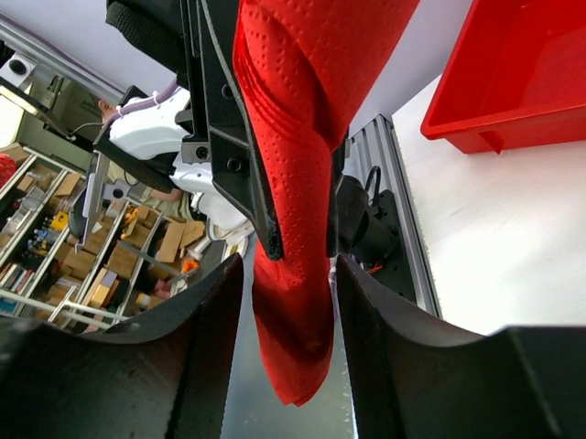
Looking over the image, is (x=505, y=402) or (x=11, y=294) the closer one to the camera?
(x=505, y=402)

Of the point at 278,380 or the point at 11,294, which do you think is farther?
the point at 11,294

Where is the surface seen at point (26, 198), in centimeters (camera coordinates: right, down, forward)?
(-283.4, -22.6, 374.7)

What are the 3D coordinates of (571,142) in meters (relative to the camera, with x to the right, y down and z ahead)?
(0.293, -0.082, 0.375)

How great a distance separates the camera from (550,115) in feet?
1.077

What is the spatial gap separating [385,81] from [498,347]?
2.290ft

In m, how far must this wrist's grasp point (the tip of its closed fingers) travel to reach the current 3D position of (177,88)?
0.268

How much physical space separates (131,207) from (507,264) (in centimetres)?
447.0

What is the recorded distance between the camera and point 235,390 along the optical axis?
0.663 m

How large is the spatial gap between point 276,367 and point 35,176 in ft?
15.572

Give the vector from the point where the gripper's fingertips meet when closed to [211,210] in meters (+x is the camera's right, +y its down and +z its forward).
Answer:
(-0.199, -0.039, 0.723)

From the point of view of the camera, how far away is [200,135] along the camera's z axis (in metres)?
0.175

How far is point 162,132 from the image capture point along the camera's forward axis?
0.361m

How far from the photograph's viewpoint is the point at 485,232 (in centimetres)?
40.9

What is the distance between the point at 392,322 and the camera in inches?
3.11

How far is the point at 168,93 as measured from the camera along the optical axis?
1.152 feet

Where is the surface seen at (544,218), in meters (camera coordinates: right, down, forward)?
(0.255, -0.001, 0.362)

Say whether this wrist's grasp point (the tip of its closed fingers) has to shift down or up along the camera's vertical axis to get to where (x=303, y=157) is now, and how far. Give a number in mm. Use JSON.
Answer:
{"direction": "up", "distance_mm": 32}

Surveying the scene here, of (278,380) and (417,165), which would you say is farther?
(417,165)

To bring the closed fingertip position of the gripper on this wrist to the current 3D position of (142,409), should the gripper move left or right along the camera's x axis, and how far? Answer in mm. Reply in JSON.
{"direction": "left", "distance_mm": 23}

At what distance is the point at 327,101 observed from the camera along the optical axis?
79mm

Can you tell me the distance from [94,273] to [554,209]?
4157 millimetres

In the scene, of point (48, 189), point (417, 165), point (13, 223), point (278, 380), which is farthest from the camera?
point (48, 189)

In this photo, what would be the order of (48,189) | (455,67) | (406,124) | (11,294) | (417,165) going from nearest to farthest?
(455,67), (417,165), (406,124), (11,294), (48,189)

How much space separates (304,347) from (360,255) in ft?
1.252

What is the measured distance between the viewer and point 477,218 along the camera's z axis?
16.80 inches
